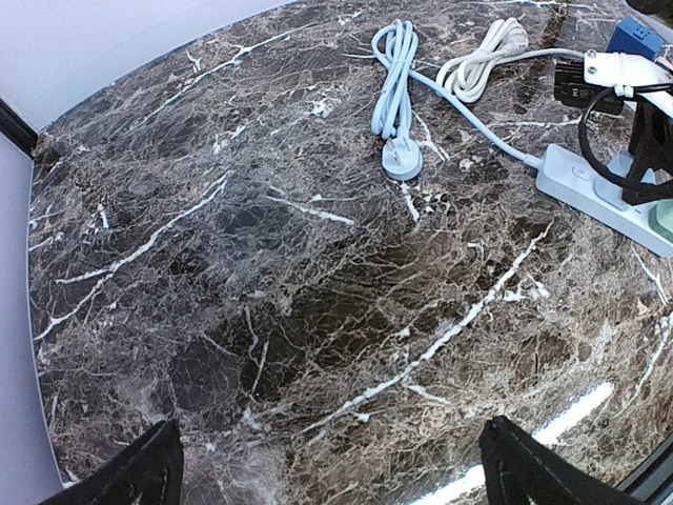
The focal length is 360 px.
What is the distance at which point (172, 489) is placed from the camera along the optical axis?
0.265ft

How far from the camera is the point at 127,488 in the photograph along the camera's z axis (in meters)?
0.060

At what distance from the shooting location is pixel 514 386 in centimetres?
24.2

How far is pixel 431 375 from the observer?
0.836ft

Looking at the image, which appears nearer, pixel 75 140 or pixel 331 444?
pixel 331 444

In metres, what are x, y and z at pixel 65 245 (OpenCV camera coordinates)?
(-0.300, -0.009, 0.338)

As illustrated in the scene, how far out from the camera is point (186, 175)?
1.142 feet

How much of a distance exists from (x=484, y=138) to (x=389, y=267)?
171 mm

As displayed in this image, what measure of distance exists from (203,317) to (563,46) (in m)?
0.566

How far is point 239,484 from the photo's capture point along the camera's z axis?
0.237 metres

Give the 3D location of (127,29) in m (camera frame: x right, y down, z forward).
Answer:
(-0.296, -0.330, 0.405)

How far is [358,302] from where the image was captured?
28.2 centimetres

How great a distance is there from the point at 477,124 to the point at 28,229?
540mm

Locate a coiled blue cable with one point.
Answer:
[394, 84]

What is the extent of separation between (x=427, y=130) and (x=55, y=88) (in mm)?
558

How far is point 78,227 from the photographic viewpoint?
1.129ft

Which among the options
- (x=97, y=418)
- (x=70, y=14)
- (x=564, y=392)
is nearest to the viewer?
(x=564, y=392)

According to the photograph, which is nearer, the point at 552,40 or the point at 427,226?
the point at 427,226
